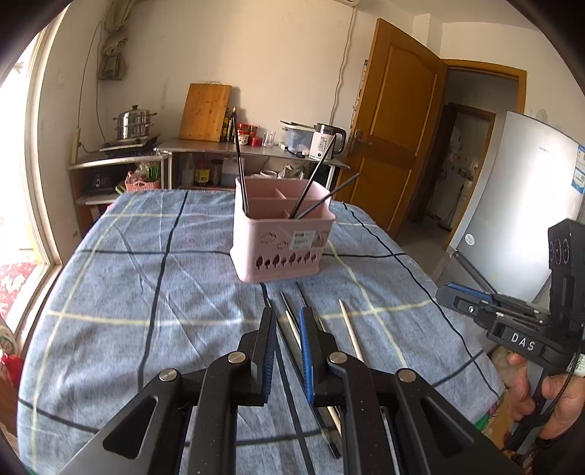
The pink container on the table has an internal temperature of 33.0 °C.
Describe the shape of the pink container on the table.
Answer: Rectangular, box-like
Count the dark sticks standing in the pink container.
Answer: Three
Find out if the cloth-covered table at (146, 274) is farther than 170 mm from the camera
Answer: yes
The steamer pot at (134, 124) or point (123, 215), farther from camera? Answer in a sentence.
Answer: Between point (123, 215) and the steamer pot at (134, 124), the one that lies farther from the camera is the steamer pot at (134, 124).
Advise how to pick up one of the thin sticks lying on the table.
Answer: Grip it gently around its middle
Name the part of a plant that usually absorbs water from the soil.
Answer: The roots usually absorb water from the soil.
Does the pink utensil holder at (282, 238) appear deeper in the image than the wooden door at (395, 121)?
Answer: no
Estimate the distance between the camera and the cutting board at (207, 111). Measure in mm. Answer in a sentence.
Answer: From the lens, the cutting board at (207, 111) is about 1258 mm away.
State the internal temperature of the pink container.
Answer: The pink container's internal temperature is 33.0 °C.
